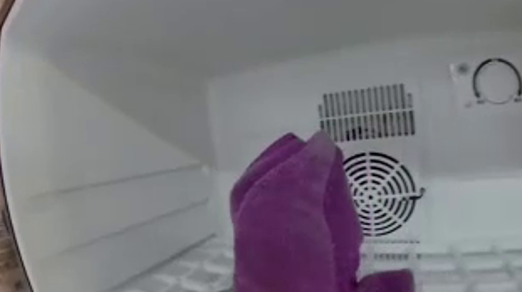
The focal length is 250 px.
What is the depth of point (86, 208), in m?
0.155
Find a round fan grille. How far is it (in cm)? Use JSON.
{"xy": [385, 195], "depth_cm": 21.8}
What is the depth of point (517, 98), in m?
0.171
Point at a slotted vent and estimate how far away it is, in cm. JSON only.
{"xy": [378, 111], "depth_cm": 21.8}
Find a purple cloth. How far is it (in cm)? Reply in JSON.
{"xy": [292, 207], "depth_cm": 9.4}
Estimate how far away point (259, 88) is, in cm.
25.2
